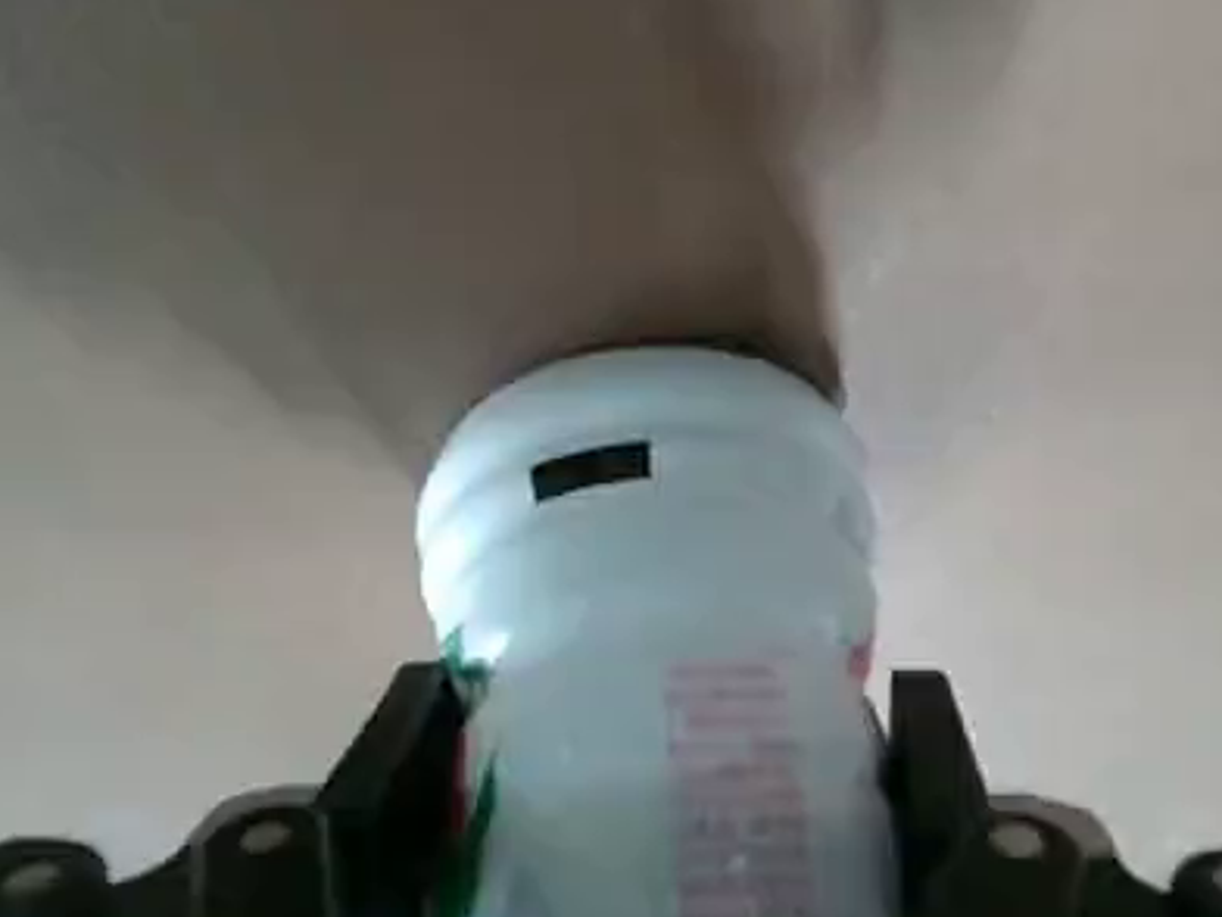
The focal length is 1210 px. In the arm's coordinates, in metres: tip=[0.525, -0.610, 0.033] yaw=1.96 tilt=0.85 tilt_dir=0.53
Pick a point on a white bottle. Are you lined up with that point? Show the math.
White bottle: pixel (646, 525)
Spot straight below the gripper: (647, 458)
Gap right in the picture ≈ 0.000 m
Gap up in the picture ≈ 0.031 m (measured in the arm's xy plane; from this camera angle, the point appears below the landing spot)
Picture right, in the arm's axes = (cos(yaw), sin(yaw)) = (cos(1.96), sin(1.96)) = (-0.379, 0.925)
Picture up, in the arm's axes = (-sin(yaw), cos(yaw)) = (-0.925, -0.379)
Move = gap right × picture right + gap up × picture up = 0.000 × (-0.379, 0.925) + 0.031 × (-0.925, -0.379) = (-0.029, -0.012) m
New position = tip + move = (0.525, -0.610) + (-0.029, -0.012) = (0.496, -0.622) m
Length of the move = √((-0.029)² + (-0.012)²) = 0.031 m
Lined up (within 0.02 m)? 0.031 ≥ 0.02, so no
